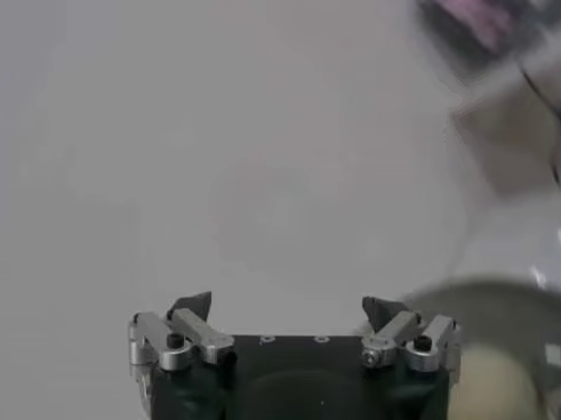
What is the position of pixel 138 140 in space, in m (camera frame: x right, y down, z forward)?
(-0.196, -0.095, 0.513)

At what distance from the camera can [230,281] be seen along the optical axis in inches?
20.88

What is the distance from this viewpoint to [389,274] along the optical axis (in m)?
0.662

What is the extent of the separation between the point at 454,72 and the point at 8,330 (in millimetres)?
927

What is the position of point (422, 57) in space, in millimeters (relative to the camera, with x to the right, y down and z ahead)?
(302, -326, 811)

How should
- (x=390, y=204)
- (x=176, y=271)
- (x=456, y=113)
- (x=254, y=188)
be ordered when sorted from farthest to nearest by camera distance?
(x=456, y=113), (x=390, y=204), (x=254, y=188), (x=176, y=271)

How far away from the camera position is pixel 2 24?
1.533ft

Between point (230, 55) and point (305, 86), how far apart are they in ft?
0.455

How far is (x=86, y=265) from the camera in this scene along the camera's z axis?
45.6 centimetres

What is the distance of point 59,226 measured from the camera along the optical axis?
45.3 cm

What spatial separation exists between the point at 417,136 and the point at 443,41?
273 millimetres

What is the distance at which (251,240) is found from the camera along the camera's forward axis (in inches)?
21.88

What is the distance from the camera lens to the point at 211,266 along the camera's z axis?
52.3 centimetres

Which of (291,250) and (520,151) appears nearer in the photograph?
(291,250)

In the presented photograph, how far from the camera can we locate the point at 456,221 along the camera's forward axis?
0.769 m

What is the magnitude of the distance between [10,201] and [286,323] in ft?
1.298

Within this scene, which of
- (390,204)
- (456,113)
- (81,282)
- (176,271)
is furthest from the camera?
(456,113)

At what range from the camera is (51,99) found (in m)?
0.476

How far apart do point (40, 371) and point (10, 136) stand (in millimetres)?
283

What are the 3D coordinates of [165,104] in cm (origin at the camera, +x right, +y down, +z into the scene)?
(-16.7, -15.2, 53.6)

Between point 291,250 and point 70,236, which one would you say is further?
point 291,250

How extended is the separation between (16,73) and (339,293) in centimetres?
55.2

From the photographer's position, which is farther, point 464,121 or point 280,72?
point 464,121
